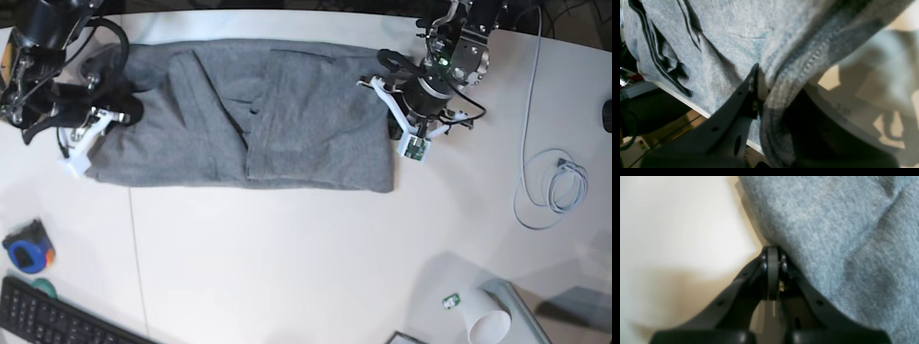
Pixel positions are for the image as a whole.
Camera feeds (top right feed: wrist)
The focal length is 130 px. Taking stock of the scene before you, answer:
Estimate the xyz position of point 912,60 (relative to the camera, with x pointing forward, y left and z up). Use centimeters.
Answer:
(5.8, -6.6, 1.1)

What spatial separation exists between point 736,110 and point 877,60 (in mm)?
78

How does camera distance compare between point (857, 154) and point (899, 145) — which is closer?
point (857, 154)

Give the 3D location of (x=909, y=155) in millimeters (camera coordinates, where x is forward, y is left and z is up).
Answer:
(76, -85, -44)

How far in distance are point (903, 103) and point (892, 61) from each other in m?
0.024

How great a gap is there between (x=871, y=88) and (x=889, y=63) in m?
0.016

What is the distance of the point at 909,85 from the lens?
62 mm

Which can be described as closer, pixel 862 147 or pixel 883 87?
pixel 862 147

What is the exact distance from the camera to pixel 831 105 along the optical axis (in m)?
0.091

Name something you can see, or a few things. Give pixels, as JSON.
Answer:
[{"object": "stitched hem", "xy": [807, 67]}]

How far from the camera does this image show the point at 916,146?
7.2cm

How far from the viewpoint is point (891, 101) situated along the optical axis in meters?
0.070

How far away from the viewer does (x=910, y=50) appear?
2.23 inches

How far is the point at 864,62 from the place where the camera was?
0.224 ft

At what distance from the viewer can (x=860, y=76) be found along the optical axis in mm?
73

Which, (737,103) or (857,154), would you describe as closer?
(857,154)

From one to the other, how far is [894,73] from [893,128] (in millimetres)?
36

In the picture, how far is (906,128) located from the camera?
0.071 m
